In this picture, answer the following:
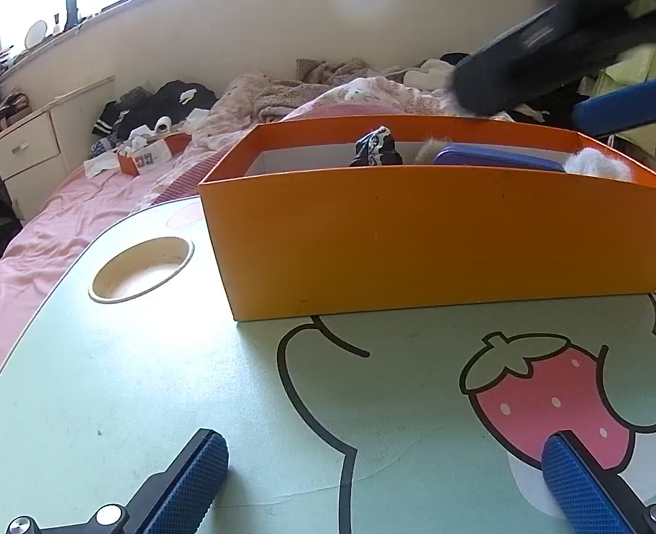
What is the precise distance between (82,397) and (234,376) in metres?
0.078

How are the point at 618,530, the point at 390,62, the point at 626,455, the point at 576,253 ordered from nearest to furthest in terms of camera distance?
the point at 618,530
the point at 626,455
the point at 576,253
the point at 390,62

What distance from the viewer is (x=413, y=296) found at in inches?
6.26

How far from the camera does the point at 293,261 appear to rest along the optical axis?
151 millimetres

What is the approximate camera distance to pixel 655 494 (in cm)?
7.1

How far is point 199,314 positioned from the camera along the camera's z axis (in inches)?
6.91

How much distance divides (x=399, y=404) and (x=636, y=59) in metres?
1.057

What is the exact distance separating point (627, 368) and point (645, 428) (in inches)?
1.27

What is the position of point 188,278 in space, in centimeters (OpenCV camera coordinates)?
(-8.1, 0.4, 20.4)

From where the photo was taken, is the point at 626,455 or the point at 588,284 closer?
the point at 626,455

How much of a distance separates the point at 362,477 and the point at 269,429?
1.46 inches

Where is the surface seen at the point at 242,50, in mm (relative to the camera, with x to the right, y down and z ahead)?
(-329, -789, 1162)

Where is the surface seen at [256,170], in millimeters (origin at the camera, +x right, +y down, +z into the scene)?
(-46, -61, 226)

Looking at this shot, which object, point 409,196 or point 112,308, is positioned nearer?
point 409,196

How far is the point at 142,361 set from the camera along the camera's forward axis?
0.500 ft

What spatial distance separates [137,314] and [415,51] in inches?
51.09

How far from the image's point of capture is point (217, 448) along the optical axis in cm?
10.0

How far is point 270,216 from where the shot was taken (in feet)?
0.462

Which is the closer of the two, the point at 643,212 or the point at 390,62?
the point at 643,212

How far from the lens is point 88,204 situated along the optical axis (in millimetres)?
820

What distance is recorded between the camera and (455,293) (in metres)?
0.158

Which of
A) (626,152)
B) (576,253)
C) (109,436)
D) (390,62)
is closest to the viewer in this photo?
(109,436)

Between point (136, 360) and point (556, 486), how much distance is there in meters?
0.175
